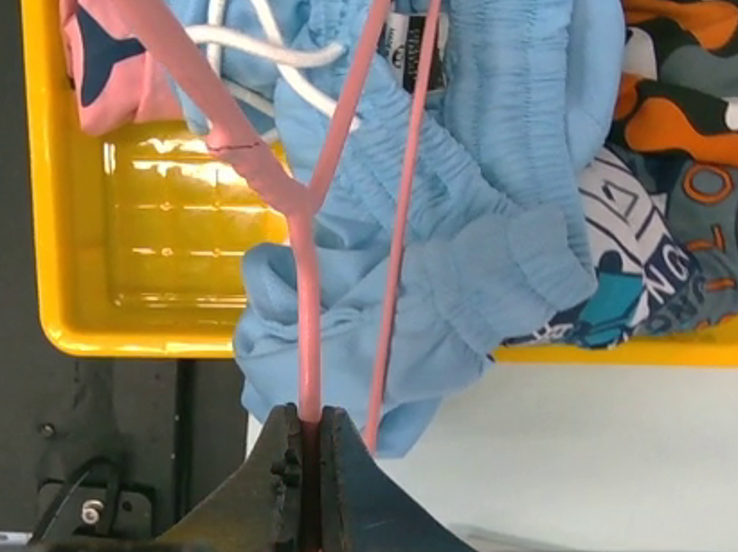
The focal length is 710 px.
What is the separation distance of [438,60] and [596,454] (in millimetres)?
248

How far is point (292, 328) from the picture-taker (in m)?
0.250

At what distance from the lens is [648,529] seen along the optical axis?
1.362 feet

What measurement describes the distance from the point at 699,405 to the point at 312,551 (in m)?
0.372

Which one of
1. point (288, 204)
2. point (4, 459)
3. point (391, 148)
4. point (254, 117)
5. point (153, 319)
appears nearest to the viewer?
point (288, 204)

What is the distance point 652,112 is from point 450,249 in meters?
0.148

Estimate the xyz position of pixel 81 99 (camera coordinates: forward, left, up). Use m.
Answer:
(0.323, 0.132, 0.081)

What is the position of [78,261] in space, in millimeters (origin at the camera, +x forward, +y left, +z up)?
(351, 148, 7)

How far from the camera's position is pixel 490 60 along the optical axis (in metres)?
0.279

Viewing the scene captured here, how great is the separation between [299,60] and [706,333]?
0.232 meters

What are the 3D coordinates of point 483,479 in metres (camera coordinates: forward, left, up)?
(0.410, -0.067, -0.120)

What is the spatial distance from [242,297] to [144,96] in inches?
4.68

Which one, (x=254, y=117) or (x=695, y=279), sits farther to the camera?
(x=254, y=117)

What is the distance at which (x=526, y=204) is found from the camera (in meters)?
0.267

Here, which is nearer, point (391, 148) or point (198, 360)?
point (391, 148)

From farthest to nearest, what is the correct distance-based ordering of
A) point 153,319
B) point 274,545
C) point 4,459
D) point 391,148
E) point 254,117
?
1. point 4,459
2. point 153,319
3. point 254,117
4. point 391,148
5. point 274,545

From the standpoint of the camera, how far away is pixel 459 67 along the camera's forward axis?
0.286 m

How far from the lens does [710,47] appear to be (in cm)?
31.4

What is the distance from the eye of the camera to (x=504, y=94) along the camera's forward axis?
277mm

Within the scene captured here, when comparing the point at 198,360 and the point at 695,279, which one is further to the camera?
the point at 198,360

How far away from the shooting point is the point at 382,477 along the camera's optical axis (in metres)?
0.103

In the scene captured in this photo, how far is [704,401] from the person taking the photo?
1.339 ft
